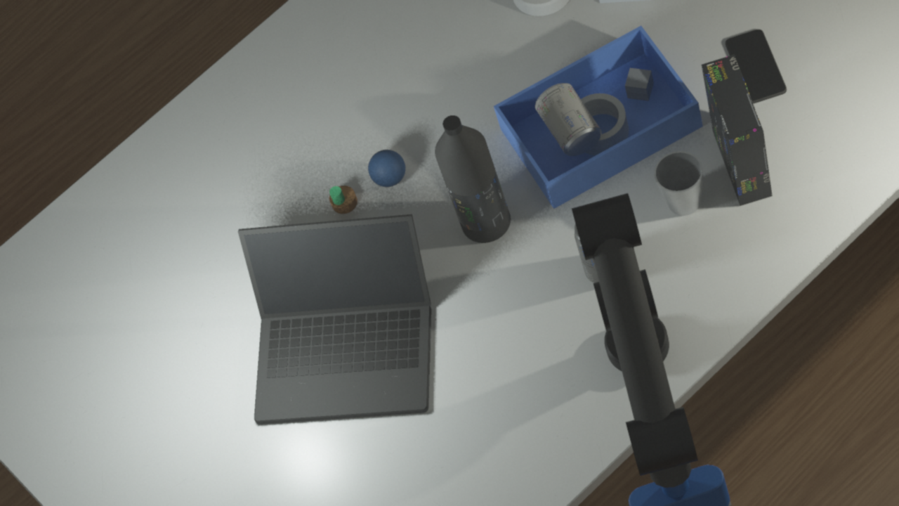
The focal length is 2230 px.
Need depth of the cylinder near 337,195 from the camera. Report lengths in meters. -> 3.92 metres
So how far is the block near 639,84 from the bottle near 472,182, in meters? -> 0.41 metres
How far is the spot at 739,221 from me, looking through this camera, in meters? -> 3.79 metres
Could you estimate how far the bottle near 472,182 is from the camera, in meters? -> 3.71 metres
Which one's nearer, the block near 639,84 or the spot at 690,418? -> the block near 639,84
